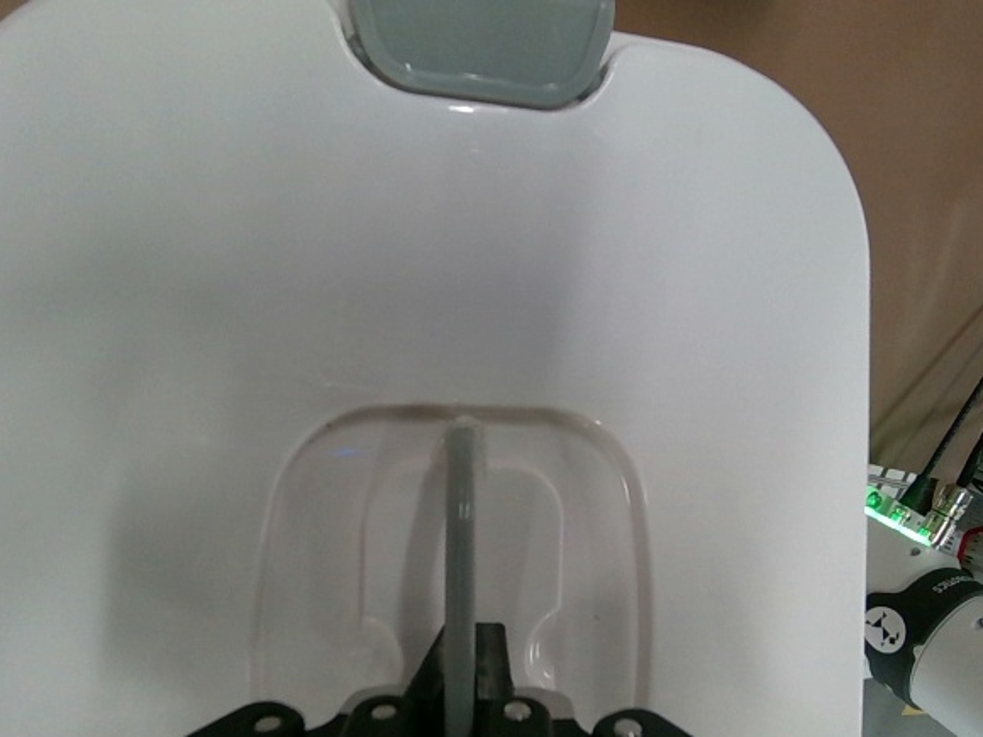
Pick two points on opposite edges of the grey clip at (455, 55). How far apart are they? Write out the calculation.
Actual span ≈ 6.5 cm
Opposite edges: (360, 55), (602, 55)
Span in the image = 602 - 360 = 242 px
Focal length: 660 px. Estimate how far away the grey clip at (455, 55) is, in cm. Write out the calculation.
Depth = focal length * actual span / span in the image = 660 * 6.5 / 242 = 17.7 cm
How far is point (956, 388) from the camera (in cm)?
66.7
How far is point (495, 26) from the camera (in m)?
0.173
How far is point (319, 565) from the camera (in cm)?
18.4
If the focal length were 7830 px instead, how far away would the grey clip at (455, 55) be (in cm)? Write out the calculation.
Depth = focal length * actual span / span in the image = 7830 * 6.5 / 242 = 210.3 cm
